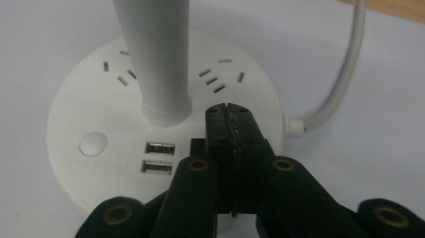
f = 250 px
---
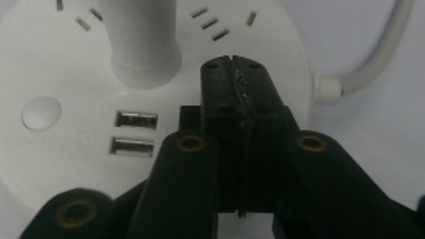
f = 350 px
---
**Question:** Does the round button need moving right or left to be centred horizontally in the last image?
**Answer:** right

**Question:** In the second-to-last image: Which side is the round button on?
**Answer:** left

